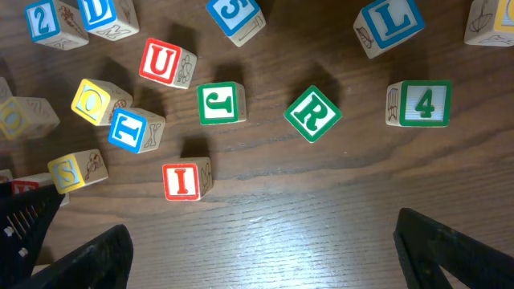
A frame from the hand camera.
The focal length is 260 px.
(1) If a horizontal line sweeps up the photo from its bottom edge, which would it touch first, the wooden cube seen at column 188, row 173 or the block seen at column 389, row 21?
Solution: the wooden cube
(2) To check whether a tray fits between them, you run a ruler from the block seen at column 389, row 21 toward the wooden cube seen at column 188, row 173. Which way in the picture does it point, right or left?
Solution: left
(3) Suppose someone at the camera is told the yellow-topped cube seen at column 100, row 97 is rightward of the block seen at column 389, row 21. Were they told the truth?
Solution: no
(4) To shove the yellow-topped cube seen at column 100, row 97 toward the middle of the image, which side of it do you press on, left or right?
Solution: left
